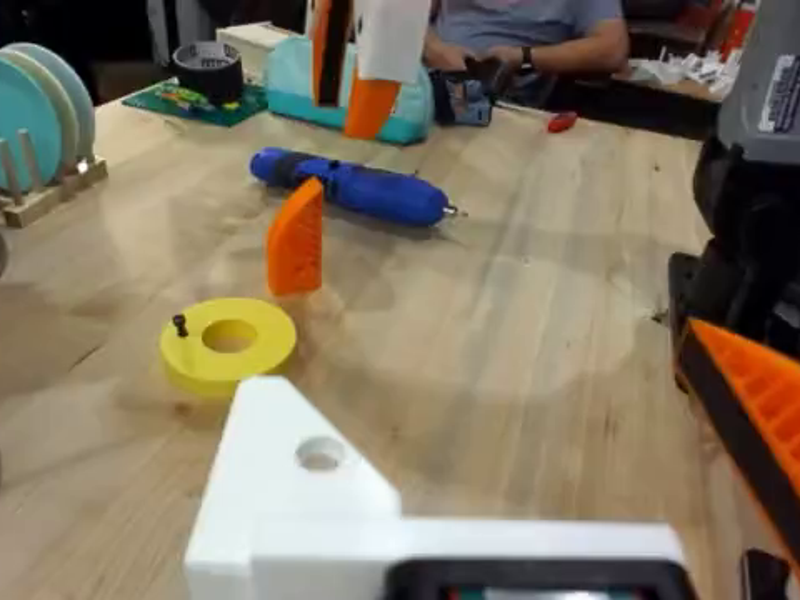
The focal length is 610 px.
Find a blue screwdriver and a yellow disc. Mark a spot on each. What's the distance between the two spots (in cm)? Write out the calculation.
Blue screwdriver: pixel (392, 197), depth ~ 57.0 cm
Yellow disc: pixel (240, 340), depth ~ 42.5 cm
Difference in the image plane ~ 16.4 cm
Depth difference = 57.0 - 42.5 = 14.5 cm
Total distance = sqrt(difference in the image plane**2 + depth difference**2) = sqrt(16.4**2 + 14.5**2) = 21.9 cm
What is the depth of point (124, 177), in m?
0.624
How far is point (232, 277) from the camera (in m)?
0.494
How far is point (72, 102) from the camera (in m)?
0.545
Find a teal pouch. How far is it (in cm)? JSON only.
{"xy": [289, 67], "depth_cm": 78.4}
